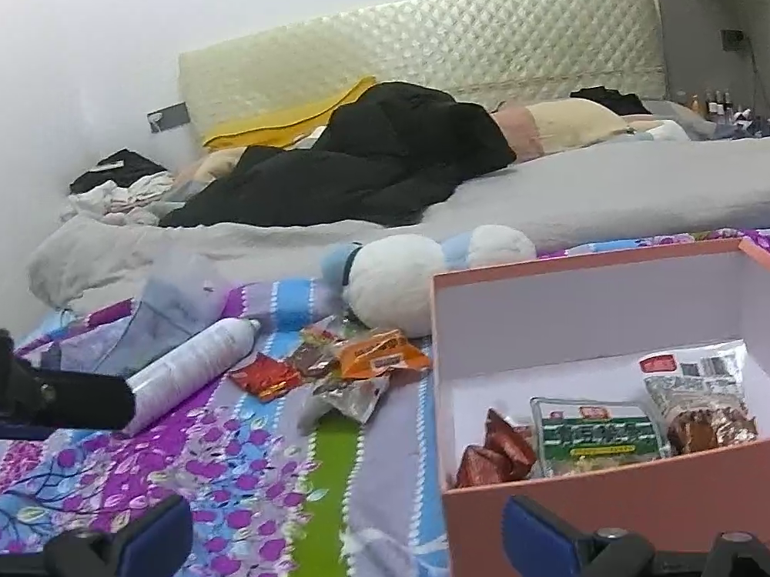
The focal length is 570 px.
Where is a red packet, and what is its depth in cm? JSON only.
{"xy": [265, 376], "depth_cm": 63.5}
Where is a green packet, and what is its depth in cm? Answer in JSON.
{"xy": [601, 434], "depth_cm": 38.9}
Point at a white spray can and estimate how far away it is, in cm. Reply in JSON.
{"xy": [191, 368], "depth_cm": 66.1}
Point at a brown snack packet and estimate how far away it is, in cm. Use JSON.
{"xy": [701, 408], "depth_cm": 37.8}
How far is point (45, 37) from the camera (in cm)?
172.7
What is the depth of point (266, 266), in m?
0.835
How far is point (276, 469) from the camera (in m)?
0.527
